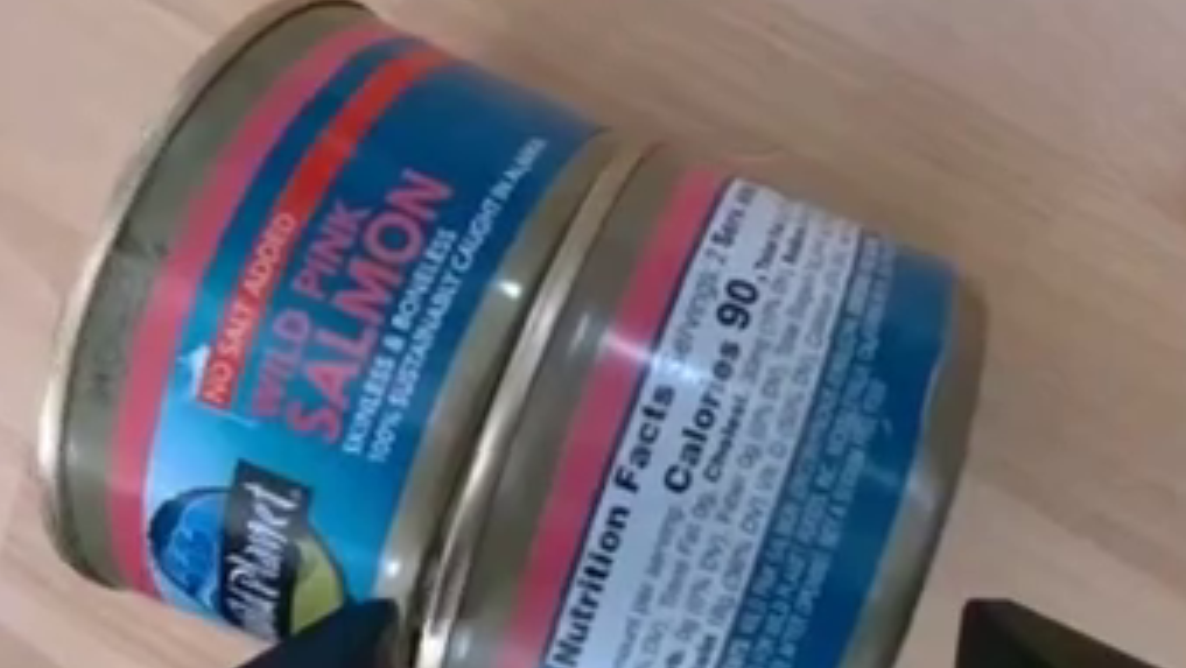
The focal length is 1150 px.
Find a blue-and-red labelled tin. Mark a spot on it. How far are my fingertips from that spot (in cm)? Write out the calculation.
Where the fingertips would meet: pixel (684, 660), depth ~ 10.9 cm
Blue-and-red labelled tin: pixel (358, 180), depth ~ 12.0 cm
Forward = object depth - fingertip depth = 12.0 - 10.9 = 1.1 cm
Right of the fingertips ~ -3.3 cm
Down from the fingertips ~ -4.9 cm
Distance = sqrt(forward**2 + right**2 + down**2) = sqrt(1.1**2 + (-3.3)**2 + (-4.9)**2) = 6.0 cm
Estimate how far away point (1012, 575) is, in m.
0.185
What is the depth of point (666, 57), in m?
0.178
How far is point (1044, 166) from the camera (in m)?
0.165
